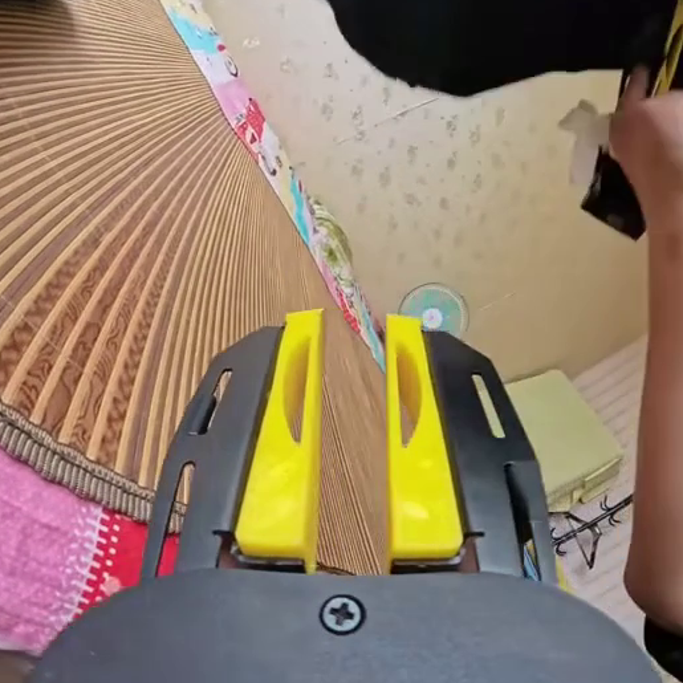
Seen from the camera, the surface at (366, 155) lies at a depth of 5.0 feet.
Between the surface at (478, 520) and the surface at (341, 143), the more distant from the lens is the surface at (341, 143).
Out of the surface at (451, 520) and the surface at (341, 161), closest to the camera is the surface at (451, 520).
The camera sees the surface at (350, 133) at a depth of 4.8 feet.
Along the camera's viewing axis, the surface at (295, 93) is 4.3 feet out.
From the surface at (295, 93) to the surface at (451, 520) it is 5.4 feet.
The vector from the surface at (478, 520) to the surface at (341, 143) has a length of 5.5 feet.
